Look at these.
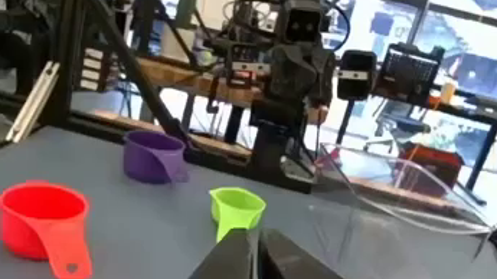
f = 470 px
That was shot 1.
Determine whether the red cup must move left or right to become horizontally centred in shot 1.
right
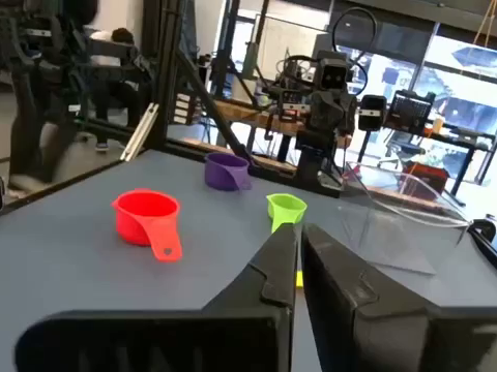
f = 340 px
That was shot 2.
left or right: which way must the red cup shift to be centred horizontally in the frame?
right
